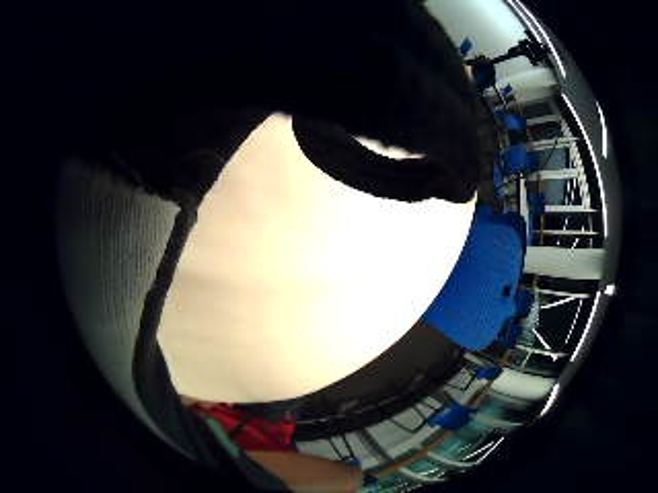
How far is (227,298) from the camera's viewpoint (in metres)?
0.105

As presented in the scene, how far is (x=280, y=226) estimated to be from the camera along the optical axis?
0.116 meters

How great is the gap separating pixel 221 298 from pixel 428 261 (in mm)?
226

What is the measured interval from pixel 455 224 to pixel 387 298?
15.7cm

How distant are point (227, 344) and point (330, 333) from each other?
99mm

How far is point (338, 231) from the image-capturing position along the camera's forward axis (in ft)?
0.434

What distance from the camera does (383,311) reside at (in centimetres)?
15.8

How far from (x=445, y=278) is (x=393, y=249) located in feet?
0.407

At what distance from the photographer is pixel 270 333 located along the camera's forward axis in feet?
0.388

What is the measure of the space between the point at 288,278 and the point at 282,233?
37 millimetres

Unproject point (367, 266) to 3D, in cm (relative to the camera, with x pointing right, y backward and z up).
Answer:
(3.1, -14.5, -2.7)

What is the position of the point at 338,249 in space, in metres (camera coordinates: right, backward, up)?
(0.004, -0.134, -0.011)

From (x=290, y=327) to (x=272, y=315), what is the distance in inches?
0.82

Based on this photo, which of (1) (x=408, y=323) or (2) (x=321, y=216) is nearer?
(2) (x=321, y=216)

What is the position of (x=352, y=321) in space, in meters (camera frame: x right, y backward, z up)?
(0.019, -0.145, -0.086)

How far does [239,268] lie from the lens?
108mm

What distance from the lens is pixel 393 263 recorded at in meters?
0.156

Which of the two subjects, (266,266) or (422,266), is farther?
(422,266)

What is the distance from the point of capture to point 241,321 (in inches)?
4.31

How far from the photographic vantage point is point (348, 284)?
140 mm
